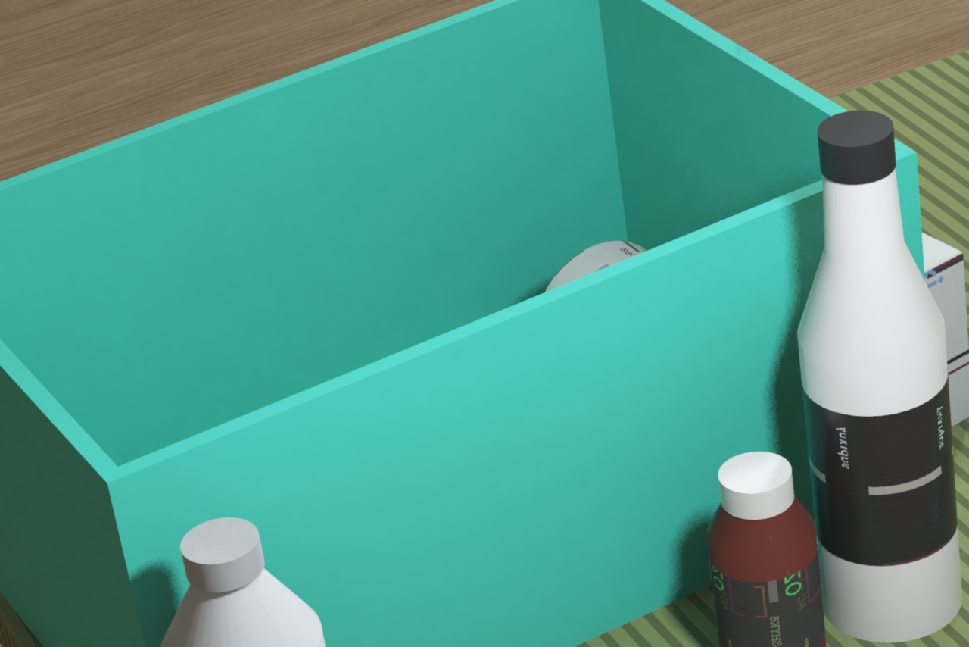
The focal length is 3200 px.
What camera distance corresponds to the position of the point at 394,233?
1.559m

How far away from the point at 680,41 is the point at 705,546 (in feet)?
0.829

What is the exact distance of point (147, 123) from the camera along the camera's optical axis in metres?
3.745

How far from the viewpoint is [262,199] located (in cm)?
151.3

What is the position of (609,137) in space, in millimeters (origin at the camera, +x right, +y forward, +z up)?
(62, 1600, 93)

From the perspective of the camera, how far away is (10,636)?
1445 mm

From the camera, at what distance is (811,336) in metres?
1.296

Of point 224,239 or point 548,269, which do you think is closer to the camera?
point 224,239

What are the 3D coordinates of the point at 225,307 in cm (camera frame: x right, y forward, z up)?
(-12.3, 152.7, 0.7)

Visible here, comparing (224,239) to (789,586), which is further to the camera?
(224,239)

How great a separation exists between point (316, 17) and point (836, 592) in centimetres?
264.5

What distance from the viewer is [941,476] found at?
1322 mm

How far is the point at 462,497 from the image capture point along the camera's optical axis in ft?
4.313

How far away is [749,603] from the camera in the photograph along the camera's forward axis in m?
1.314

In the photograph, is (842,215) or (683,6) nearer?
(842,215)

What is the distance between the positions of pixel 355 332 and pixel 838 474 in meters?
0.334

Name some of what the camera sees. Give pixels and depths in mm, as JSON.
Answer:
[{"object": "bottle", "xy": [877, 403], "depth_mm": 1291}]

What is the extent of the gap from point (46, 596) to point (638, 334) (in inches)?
11.22
